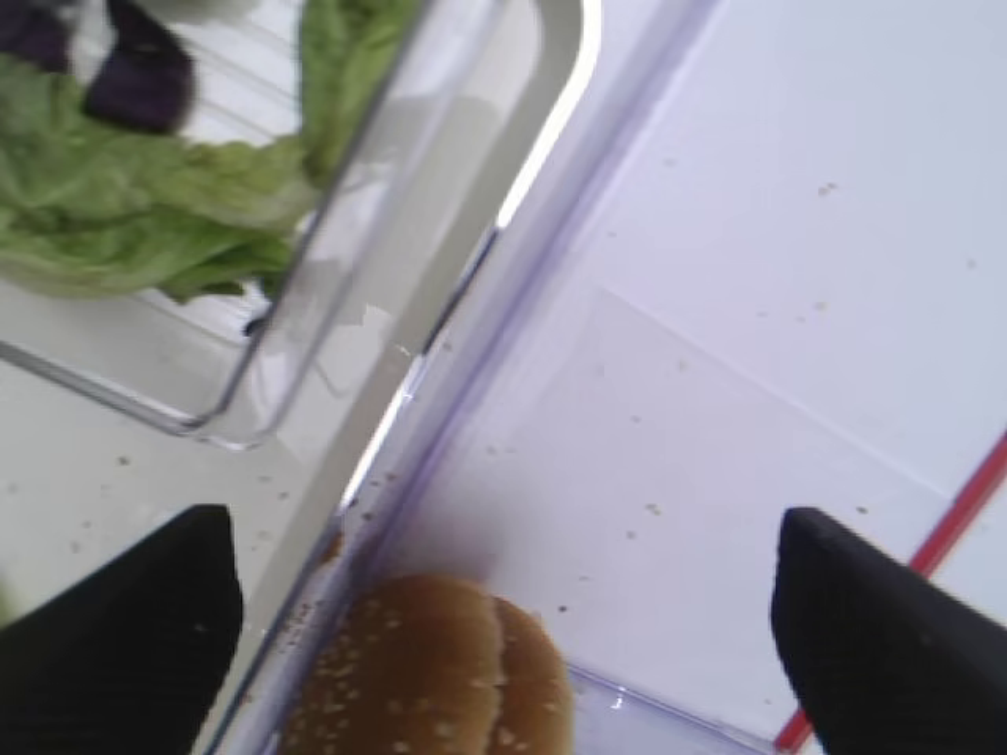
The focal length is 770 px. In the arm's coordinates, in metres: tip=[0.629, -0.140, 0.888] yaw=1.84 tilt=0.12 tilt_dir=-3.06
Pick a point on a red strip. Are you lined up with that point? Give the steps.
Red strip: pixel (949, 530)
Going straight down, the gripper lands at: (496, 364)
Gap right in the image ≈ 0.151 m
Gap up in the image ≈ -0.059 m
Image right, in the arm's axes = (cos(yaw), sin(yaw)) = (cos(1.84), sin(1.84)) = (-0.266, 0.964)
Image up, in the arm's axes = (-sin(yaw), cos(yaw)) = (-0.964, -0.266)
Move = gap right * image right + gap up * image up = 0.151 * (-0.266, 0.964) + (-0.059) * (-0.964, -0.266) = (0.017, 0.161) m
New position = tip + move = (0.629, -0.140) + (0.017, 0.161) = (0.646, 0.021) m
Length of the move = sqrt(0.017^2 + 0.161^2) = 0.162 m
Lined up (within 0.02 m)? 0.162 >= 0.02, so no
